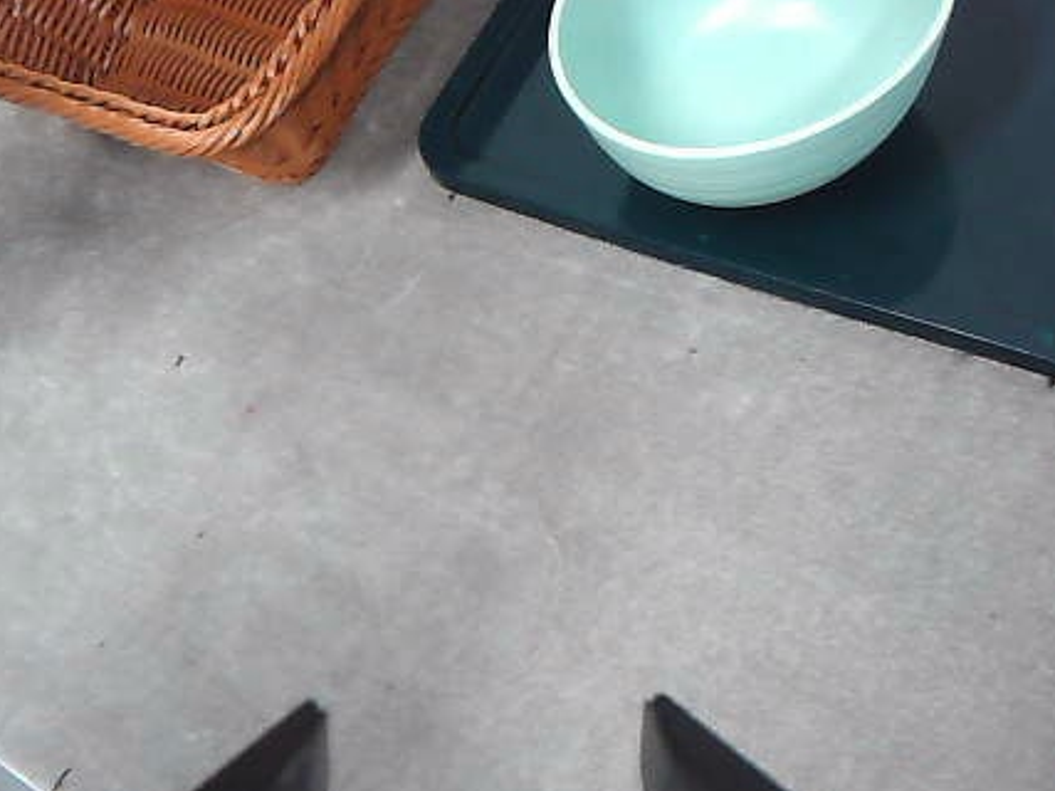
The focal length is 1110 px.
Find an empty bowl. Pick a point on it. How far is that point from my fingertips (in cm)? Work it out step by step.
Where the fingertips would meet: at (488, 736), depth ≈ 12.3 cm
Empty bowl: at (754, 30), depth ≈ 38.8 cm
Forward = object depth - fingertip depth = 38.8 - 12.3 = 26.5 cm
Right of the fingertips ≈ 9.5 cm
Down from the fingertips ≈ -18.2 cm
Distance = √(forward² + right² + down²) = √(26.5² + 9.5² + (-18.2)²) = 33.5 cm
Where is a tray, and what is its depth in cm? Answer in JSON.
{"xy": [1053, 198], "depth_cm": 33.5}
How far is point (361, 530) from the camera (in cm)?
37.1
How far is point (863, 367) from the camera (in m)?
0.34
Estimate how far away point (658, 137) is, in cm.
38.1
